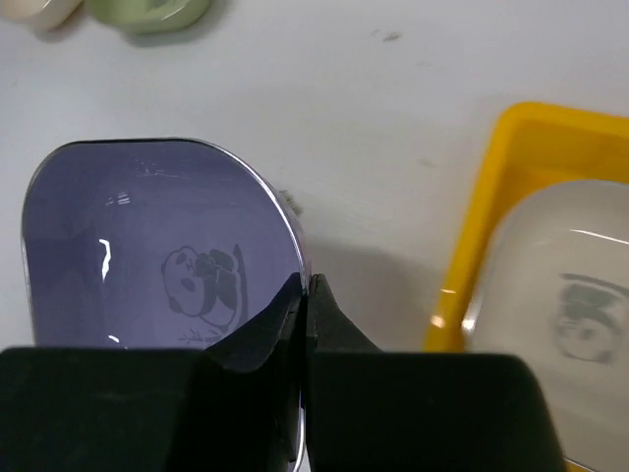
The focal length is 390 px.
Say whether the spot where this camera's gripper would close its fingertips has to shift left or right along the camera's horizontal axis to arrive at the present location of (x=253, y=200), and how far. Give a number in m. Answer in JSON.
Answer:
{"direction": "left", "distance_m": 0.023}

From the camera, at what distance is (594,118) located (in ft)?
0.70

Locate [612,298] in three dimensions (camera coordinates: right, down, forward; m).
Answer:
(0.168, 0.038, 0.221)

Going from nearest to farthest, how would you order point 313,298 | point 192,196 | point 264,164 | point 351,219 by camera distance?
point 313,298, point 192,196, point 351,219, point 264,164

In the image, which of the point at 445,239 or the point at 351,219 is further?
the point at 351,219

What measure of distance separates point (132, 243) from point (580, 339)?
0.815ft

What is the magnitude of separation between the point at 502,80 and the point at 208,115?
0.26 m

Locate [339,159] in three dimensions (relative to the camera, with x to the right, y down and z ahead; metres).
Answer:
(0.013, -0.060, 0.317)

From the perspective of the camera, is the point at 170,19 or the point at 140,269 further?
the point at 170,19

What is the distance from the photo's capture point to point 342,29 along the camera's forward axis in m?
0.34

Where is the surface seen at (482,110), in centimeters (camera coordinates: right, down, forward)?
(12.1, -9.4, 29.3)

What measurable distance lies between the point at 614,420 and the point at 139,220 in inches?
10.49

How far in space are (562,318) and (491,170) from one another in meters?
0.10

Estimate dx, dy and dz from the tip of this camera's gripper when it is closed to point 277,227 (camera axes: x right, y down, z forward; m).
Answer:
(-0.013, -0.021, 0.008)

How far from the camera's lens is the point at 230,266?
0.17m

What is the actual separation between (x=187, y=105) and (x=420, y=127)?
0.22m

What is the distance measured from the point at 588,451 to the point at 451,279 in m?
0.12

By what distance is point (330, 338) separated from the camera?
0.08m

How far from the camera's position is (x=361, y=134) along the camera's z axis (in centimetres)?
31.6

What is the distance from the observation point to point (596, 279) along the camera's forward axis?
225mm

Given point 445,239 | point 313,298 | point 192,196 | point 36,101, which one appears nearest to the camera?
point 313,298

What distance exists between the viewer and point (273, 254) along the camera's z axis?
0.16 meters

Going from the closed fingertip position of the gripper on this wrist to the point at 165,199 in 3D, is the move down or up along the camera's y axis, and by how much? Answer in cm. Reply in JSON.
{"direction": "up", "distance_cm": 3.4}

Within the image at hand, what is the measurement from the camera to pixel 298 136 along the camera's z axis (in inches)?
13.06

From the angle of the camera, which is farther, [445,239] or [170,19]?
[170,19]

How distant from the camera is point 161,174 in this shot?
0.16 metres

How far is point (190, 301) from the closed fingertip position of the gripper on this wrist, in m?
0.06
